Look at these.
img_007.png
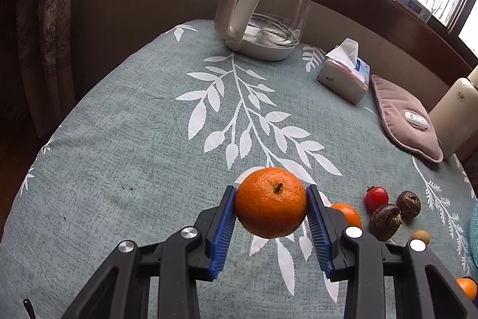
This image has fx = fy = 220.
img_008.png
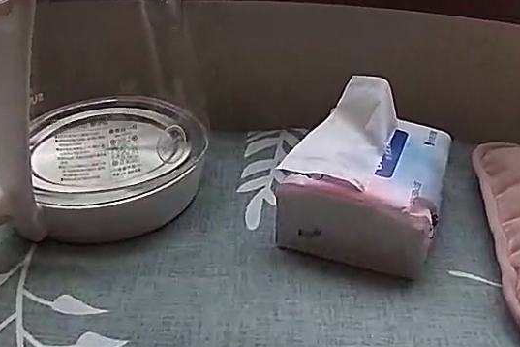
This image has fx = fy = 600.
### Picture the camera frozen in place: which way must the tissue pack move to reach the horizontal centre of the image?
left

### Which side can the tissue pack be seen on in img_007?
right

